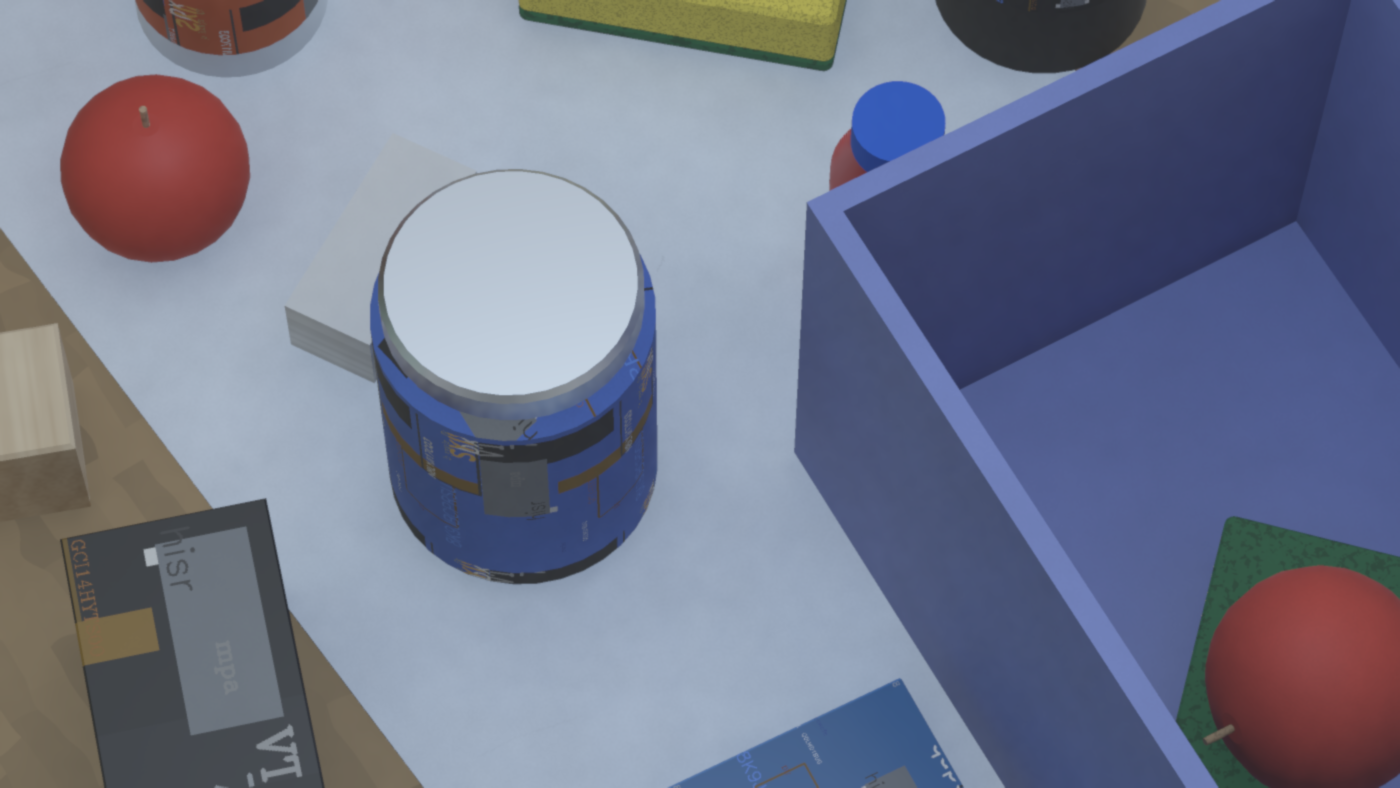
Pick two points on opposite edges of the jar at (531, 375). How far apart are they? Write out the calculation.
Real size ≈ 8.7 cm
Edge pixels: (377, 379), (656, 373)
Apparent size = √((656 - 377)² + (379 - 373)²) = 279 px
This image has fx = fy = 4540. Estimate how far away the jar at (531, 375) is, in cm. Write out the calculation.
Depth = focal length · real size / apparent size = 4540 · 8.7 / 279 = 141.6 cm
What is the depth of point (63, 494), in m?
1.49
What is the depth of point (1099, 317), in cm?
152.7
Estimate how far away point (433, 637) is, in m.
1.48
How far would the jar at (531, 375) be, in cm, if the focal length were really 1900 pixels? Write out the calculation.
Depth = focal length · real size / apparent size = 1900 · 8.7 / 279 = 59.2 cm
